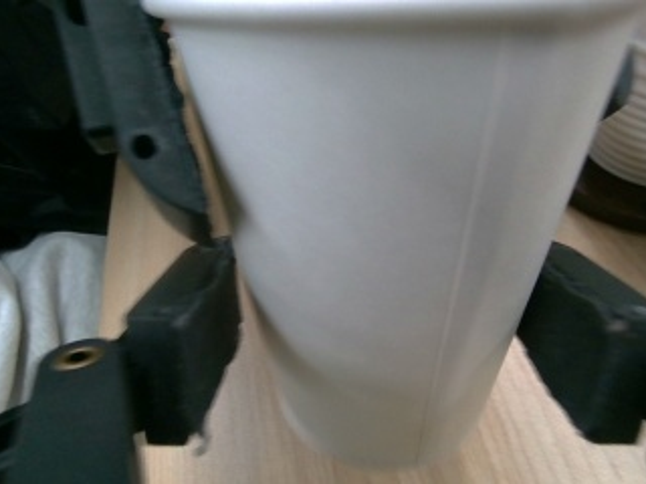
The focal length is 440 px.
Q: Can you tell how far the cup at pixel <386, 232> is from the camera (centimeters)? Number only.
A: 5.8
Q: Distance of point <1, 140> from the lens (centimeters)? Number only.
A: 28.6
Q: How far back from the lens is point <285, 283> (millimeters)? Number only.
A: 70
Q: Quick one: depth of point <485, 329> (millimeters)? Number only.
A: 72
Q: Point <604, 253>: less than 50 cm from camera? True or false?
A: true
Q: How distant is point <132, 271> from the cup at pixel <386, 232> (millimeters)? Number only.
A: 247
